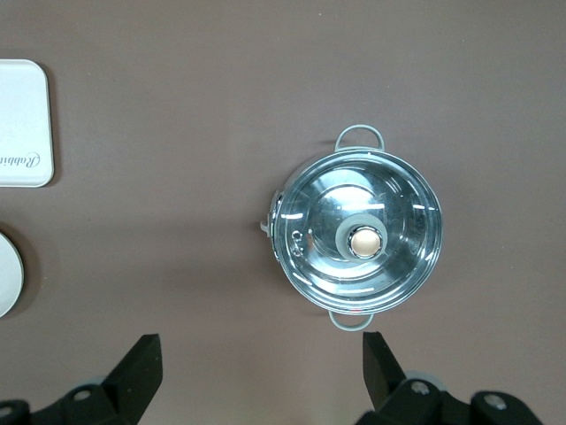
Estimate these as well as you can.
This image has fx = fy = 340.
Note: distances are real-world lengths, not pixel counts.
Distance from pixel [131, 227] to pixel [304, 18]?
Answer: About 48.5 cm.
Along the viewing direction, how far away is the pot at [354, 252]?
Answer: The camera is 45.1 cm from the pot at [354, 252].
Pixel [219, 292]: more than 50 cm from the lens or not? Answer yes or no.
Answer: Yes.
